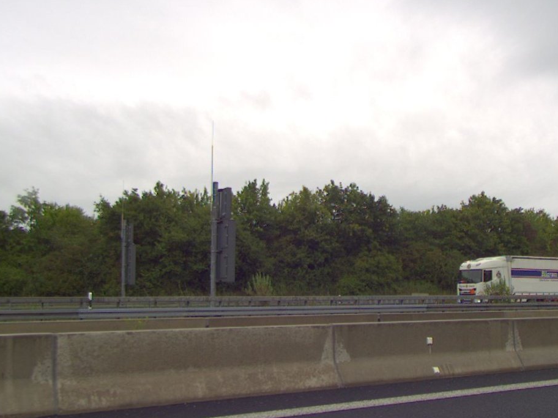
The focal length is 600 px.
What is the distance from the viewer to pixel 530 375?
329 inches

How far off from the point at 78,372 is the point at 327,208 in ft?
193

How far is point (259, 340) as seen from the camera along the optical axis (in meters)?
7.47

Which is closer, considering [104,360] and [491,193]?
[104,360]

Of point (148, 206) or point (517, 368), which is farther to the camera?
point (148, 206)

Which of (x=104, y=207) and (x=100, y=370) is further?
(x=104, y=207)

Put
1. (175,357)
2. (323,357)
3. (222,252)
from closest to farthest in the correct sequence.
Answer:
(175,357), (323,357), (222,252)

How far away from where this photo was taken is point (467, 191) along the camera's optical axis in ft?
248

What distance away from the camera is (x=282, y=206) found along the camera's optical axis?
67.4 m

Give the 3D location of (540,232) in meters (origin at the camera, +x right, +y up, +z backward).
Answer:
(33.77, -2.87, -76.63)

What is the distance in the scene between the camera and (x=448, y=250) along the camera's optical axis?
6979 cm

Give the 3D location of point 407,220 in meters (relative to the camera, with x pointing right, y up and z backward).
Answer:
(14.96, -1.27, -69.97)

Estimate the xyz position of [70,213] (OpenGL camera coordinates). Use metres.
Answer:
(-21.13, -0.54, -62.33)

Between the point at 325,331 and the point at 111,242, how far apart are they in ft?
174

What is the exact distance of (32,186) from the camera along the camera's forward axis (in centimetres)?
6016

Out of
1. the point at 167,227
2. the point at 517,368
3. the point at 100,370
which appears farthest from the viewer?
the point at 167,227

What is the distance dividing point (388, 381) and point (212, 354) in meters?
2.58

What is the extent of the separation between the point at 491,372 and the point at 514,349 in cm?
104

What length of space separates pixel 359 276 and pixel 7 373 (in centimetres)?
5774

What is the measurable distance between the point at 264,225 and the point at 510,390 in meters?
55.7

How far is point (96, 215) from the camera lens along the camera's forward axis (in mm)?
65628

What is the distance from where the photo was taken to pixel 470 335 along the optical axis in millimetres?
9166

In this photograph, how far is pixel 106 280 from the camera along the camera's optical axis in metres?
56.1
